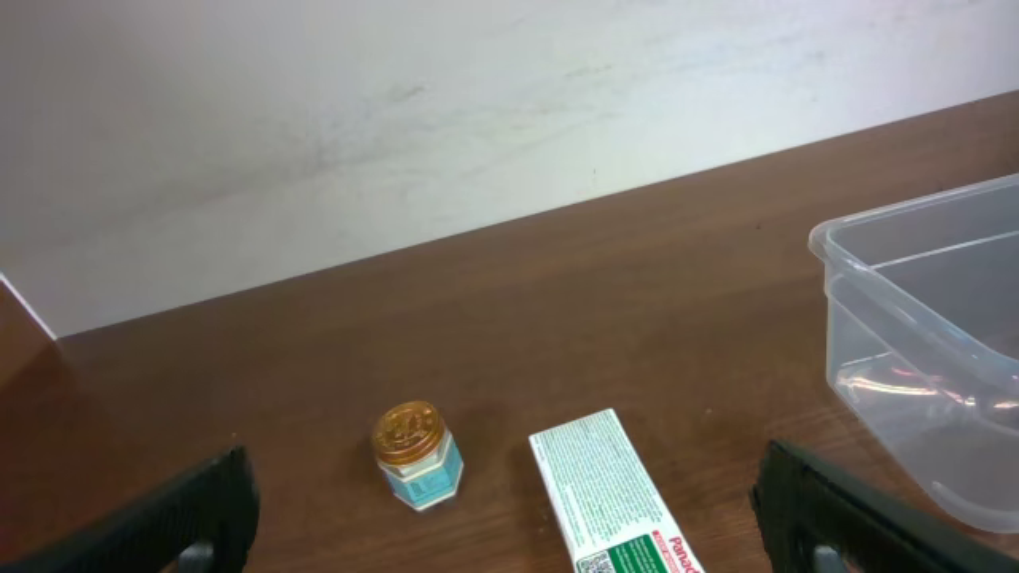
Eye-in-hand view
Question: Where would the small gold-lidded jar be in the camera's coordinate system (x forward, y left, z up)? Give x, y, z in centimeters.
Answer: (28.1, 5.4, -8.2)

